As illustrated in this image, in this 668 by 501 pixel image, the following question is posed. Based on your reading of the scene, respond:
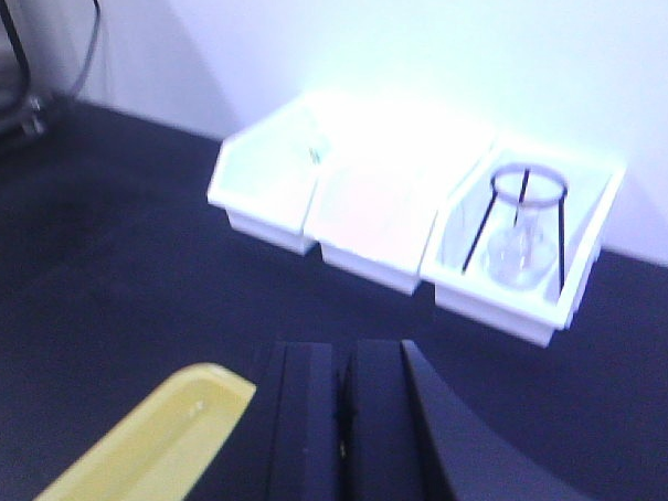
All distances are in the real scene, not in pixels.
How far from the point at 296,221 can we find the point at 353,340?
170mm

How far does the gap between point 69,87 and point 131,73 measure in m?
0.223

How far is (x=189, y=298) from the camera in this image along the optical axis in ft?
2.197

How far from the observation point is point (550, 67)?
0.638 m

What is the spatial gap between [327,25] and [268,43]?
0.380 ft

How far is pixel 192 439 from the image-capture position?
1.684 ft

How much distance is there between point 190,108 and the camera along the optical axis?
1.019 meters

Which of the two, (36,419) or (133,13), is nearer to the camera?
(36,419)

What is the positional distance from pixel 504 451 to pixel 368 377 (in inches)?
1.18

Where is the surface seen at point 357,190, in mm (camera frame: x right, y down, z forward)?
(31, -81, 732)

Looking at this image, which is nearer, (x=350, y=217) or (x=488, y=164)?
(x=488, y=164)

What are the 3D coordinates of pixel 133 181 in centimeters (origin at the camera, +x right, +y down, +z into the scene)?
(-33.1, -11.4, 90.5)

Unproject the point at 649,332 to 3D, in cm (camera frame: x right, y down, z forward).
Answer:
(34.2, 8.9, 59.6)

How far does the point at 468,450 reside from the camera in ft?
0.259

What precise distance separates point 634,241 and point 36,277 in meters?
0.766

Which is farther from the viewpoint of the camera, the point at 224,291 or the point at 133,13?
the point at 133,13

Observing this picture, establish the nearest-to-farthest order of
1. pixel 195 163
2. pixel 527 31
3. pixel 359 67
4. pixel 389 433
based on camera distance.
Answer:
pixel 389 433
pixel 527 31
pixel 359 67
pixel 195 163

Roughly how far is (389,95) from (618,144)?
0.999ft

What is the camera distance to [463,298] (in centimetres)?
60.7

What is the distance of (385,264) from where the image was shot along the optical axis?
62.2 centimetres

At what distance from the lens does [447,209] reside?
0.599 metres

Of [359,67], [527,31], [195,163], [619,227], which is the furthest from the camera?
[195,163]

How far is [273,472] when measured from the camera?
0.257 ft
